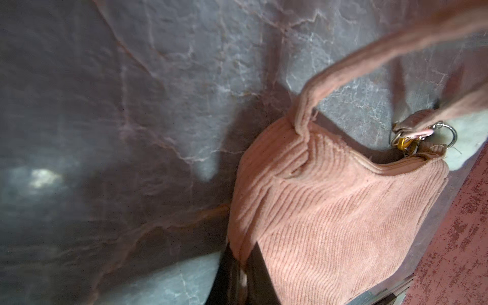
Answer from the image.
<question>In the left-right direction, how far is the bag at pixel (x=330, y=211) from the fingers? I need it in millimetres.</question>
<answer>56 millimetres right.</answer>
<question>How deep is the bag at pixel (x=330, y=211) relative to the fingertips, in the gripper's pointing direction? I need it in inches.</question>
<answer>0.8 inches.</answer>
